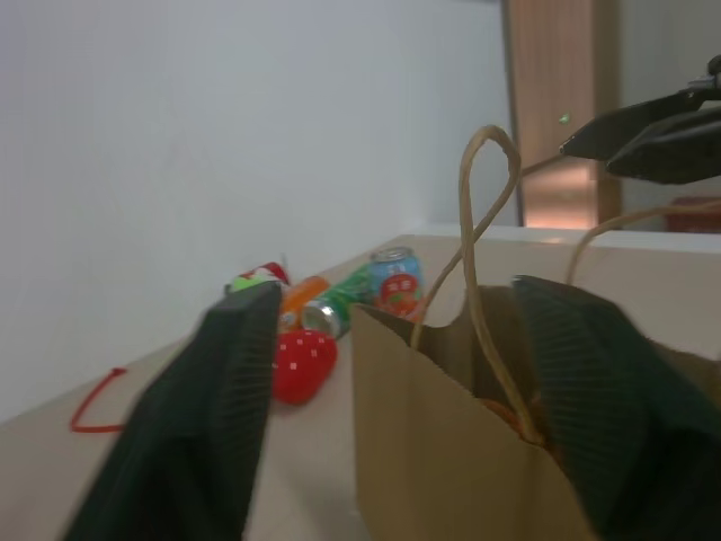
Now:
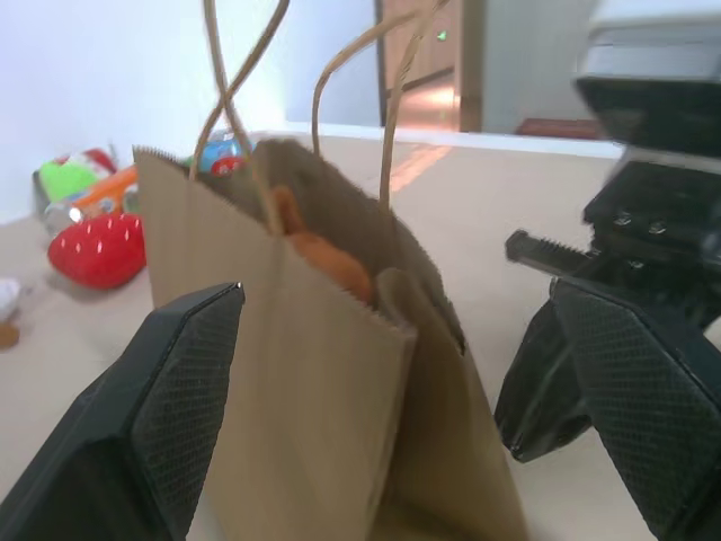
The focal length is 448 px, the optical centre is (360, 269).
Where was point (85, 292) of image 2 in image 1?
[275, 404]
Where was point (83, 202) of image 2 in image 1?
hidden
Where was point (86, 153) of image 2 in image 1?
[265, 267]
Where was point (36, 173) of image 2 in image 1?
[228, 285]
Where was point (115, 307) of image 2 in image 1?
[305, 422]
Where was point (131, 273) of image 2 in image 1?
[316, 388]
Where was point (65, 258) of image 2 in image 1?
hidden
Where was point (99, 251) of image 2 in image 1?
[293, 369]
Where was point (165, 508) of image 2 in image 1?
on the gripper
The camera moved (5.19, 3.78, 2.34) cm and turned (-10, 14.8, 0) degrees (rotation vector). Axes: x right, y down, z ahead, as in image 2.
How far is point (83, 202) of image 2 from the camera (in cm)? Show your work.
Match in image 1: hidden, so can't triangulate
Depth by eye: about 46.5 cm
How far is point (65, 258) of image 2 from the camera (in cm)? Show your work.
Match in image 1: hidden, so can't triangulate
Depth by eye: about 38.3 cm
